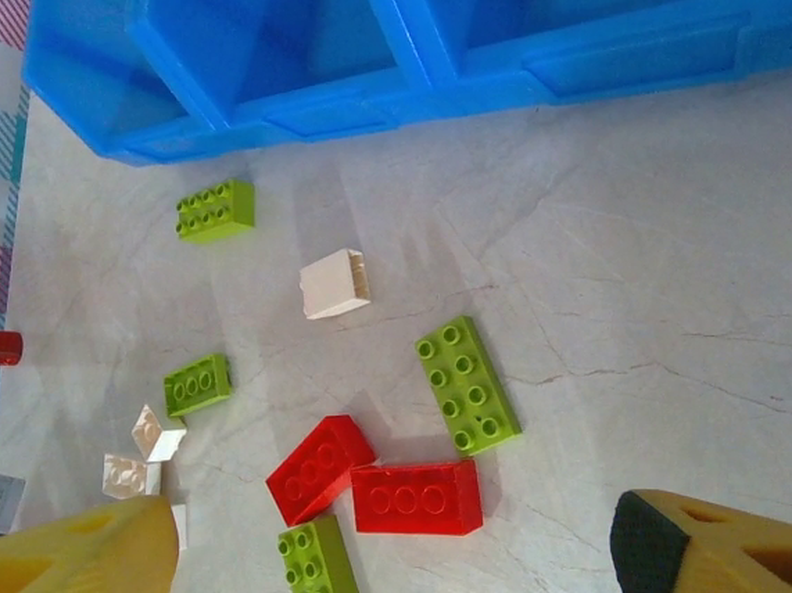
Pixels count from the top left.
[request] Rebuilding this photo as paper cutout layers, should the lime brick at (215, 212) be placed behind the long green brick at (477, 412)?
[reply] yes
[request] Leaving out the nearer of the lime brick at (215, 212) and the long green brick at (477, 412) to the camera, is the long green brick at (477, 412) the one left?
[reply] no
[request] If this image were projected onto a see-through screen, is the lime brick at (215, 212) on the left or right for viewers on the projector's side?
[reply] left
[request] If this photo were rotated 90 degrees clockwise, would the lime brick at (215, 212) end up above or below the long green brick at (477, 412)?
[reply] above
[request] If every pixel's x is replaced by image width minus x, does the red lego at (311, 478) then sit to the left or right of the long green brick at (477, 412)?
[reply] right
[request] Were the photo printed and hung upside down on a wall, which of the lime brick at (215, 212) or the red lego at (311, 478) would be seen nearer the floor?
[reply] the lime brick
